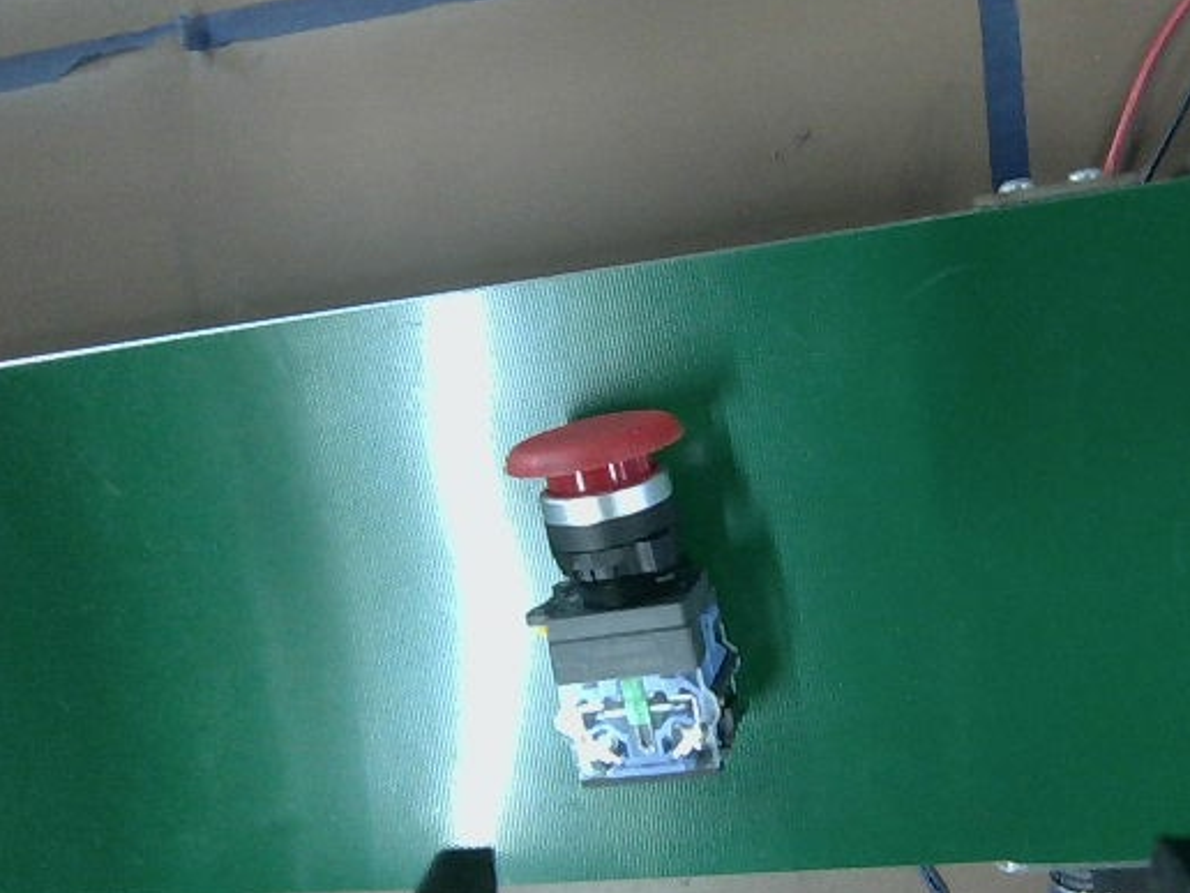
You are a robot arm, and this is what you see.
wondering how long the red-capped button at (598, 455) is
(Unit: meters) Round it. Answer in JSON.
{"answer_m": 0.04}

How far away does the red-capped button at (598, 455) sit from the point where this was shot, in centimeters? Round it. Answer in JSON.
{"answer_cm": 23}

